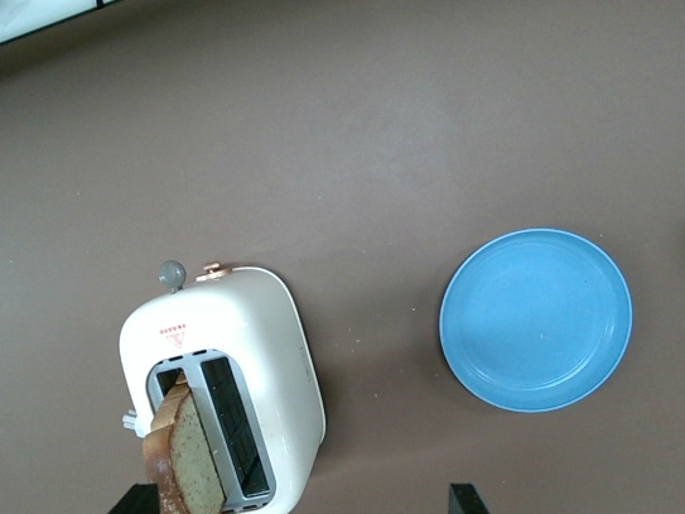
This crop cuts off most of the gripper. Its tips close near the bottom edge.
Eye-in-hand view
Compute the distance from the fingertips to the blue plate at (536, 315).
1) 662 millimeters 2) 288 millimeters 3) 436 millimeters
3
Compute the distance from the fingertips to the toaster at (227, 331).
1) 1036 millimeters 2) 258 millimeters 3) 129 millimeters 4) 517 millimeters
2
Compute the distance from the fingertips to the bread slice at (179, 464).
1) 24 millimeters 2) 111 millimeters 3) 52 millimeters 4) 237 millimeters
4
